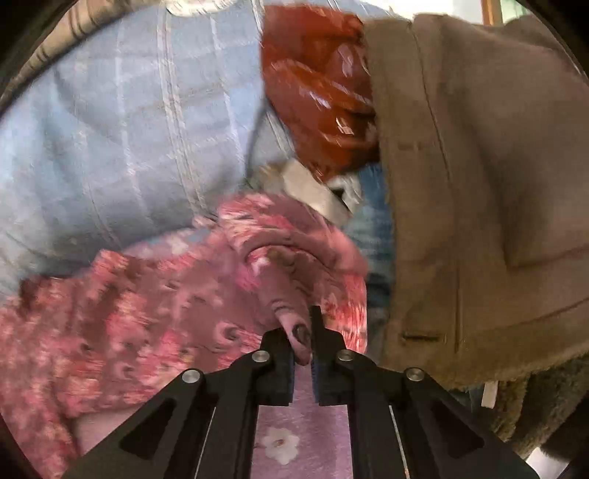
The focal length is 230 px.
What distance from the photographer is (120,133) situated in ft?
0.63

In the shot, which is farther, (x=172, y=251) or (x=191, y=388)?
(x=172, y=251)

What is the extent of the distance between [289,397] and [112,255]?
8.30 inches

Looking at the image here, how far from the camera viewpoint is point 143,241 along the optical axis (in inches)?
10.07

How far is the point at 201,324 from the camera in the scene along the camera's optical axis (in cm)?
14.5

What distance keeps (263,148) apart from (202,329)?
0.24 metres

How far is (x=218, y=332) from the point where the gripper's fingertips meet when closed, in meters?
0.06

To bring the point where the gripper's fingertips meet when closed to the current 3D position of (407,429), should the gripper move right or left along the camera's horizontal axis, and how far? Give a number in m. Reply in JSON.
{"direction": "right", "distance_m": 0.033}

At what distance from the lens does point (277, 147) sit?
0.29 meters

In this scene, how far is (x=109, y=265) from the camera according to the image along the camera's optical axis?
0.16m

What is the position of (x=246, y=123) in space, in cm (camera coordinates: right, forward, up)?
(-6.7, 25.8, 16.8)

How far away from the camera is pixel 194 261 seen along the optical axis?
190 mm

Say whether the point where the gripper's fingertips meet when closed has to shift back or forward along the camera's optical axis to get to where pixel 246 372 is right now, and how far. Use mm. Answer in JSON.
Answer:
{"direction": "back", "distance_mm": 62}

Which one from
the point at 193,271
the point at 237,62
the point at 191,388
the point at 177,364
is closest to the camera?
the point at 191,388

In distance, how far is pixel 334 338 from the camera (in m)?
0.09

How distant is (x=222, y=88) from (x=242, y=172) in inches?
4.86

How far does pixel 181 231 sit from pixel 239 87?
0.21 meters

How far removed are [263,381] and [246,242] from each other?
0.237 ft

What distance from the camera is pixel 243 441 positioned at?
4.0 centimetres

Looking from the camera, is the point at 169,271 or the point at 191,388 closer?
the point at 191,388

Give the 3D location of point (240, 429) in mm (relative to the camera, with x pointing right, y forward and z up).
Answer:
(-14, 43, -45)

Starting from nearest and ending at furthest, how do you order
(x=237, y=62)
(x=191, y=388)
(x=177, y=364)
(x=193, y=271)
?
(x=191, y=388)
(x=177, y=364)
(x=193, y=271)
(x=237, y=62)

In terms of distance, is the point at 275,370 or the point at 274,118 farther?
the point at 274,118

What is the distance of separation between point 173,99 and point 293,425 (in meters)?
0.35

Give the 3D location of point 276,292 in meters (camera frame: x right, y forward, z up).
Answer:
(-0.010, 0.108, -0.020)

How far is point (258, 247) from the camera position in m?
0.12

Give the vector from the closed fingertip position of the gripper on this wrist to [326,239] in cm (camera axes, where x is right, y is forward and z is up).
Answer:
(1.6, 0.7, 4.4)
